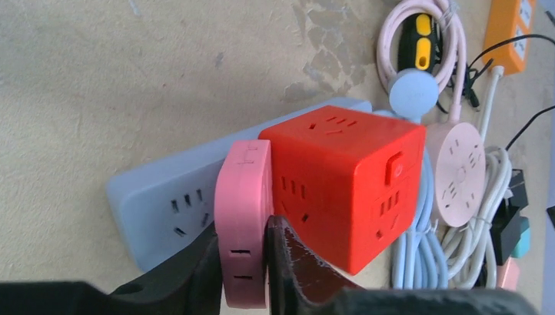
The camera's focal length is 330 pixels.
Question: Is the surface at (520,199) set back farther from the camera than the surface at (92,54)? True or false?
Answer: True.

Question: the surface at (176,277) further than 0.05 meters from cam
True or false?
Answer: True.

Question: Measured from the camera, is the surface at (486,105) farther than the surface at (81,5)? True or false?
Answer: True.

